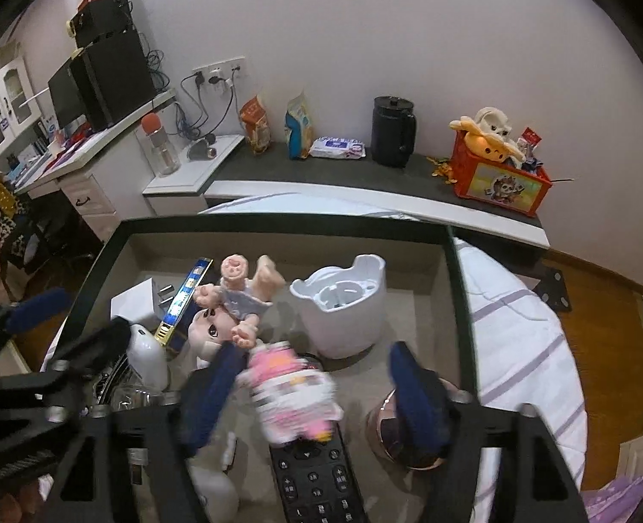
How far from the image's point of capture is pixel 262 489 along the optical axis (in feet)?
0.368

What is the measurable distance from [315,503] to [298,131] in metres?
0.899

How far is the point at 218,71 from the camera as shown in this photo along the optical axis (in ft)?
2.471

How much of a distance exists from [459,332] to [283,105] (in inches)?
39.05

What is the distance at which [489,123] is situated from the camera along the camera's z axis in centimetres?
55.3

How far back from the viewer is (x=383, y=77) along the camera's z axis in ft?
2.329

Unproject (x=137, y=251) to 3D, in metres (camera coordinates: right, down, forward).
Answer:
(-0.179, -0.013, 0.212)

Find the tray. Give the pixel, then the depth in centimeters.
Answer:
[274,223], 18.1 centimeters

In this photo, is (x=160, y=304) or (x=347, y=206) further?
(x=347, y=206)

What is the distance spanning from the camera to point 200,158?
0.888 meters

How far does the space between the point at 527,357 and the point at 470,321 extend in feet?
0.314

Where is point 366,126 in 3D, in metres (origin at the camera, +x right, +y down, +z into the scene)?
(0.167, -0.497, 0.871)

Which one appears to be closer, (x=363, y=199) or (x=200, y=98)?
(x=363, y=199)

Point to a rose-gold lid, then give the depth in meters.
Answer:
[394, 430], 0.097 meters

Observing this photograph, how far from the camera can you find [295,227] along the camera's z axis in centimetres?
18.2

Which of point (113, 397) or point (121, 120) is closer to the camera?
point (113, 397)

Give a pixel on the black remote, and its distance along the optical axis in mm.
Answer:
(322, 486), 103 mm

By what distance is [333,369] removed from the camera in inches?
6.36

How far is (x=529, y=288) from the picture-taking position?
744mm

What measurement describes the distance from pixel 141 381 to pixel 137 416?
0.116 metres
